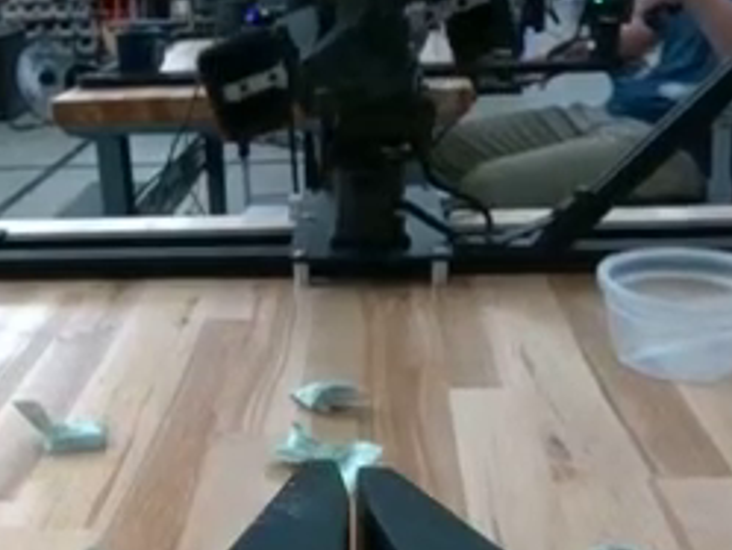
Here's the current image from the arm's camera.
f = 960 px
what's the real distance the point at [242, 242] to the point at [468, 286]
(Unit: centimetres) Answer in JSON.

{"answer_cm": 19.5}

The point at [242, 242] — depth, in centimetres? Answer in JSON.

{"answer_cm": 80.4}

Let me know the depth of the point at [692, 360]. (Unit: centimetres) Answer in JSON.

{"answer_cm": 58.6}

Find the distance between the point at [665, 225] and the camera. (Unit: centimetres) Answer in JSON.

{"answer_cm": 79.5}

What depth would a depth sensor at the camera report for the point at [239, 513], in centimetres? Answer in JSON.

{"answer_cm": 45.7}

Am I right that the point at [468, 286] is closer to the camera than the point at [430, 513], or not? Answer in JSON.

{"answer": false}

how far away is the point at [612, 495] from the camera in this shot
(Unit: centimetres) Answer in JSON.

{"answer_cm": 47.1}

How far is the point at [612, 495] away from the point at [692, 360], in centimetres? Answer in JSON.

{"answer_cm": 14.8}

